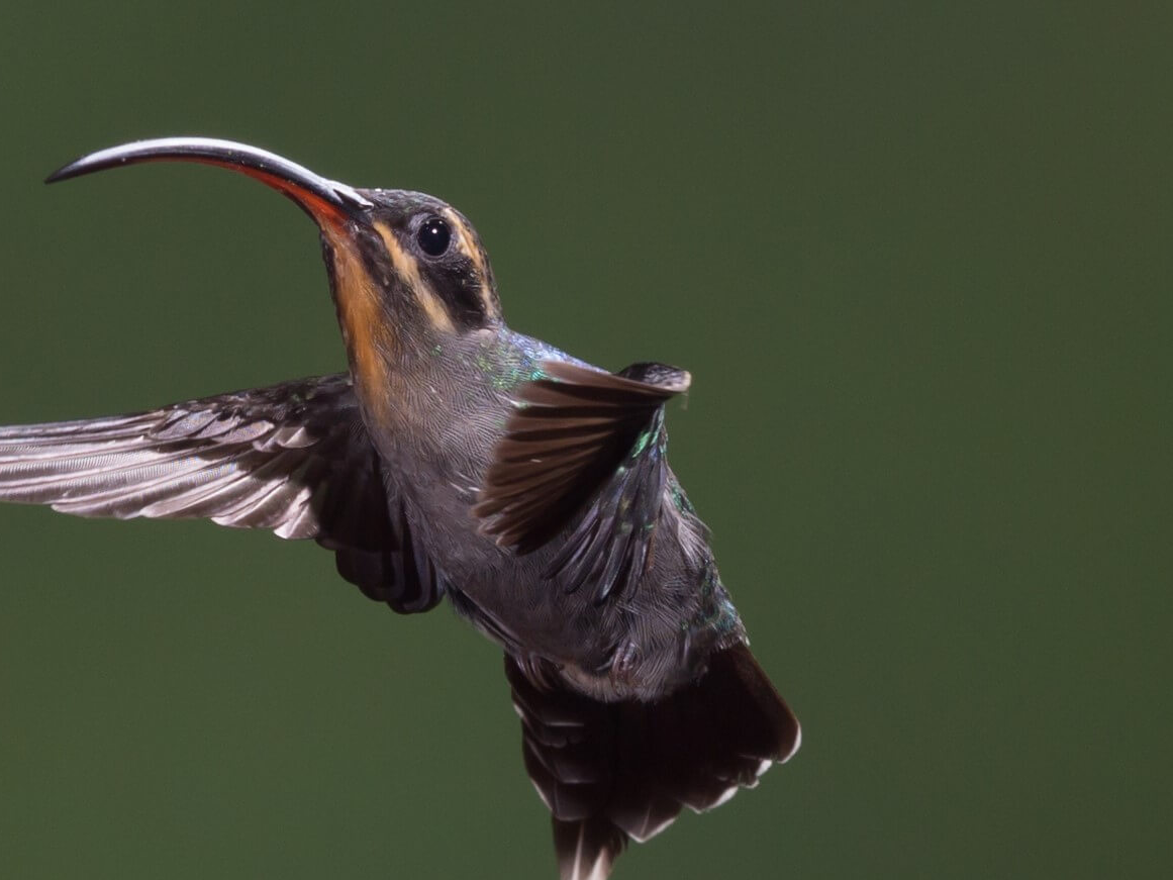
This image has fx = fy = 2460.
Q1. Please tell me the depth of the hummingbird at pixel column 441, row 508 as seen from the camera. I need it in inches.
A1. 11.2 inches

